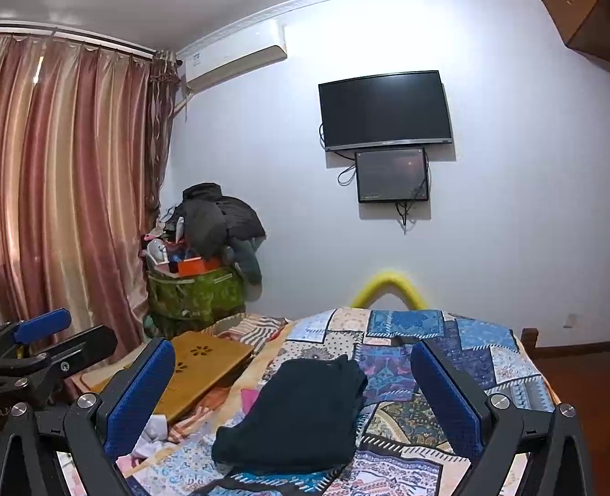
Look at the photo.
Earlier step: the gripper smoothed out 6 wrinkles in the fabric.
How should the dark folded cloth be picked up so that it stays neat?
Grip all its layers together and lift gently
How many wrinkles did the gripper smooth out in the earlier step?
6 wrinkles
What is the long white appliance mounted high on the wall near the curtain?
An air conditioner
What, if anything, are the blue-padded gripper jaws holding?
Nothing
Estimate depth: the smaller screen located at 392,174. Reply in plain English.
It's 1.43 metres away.
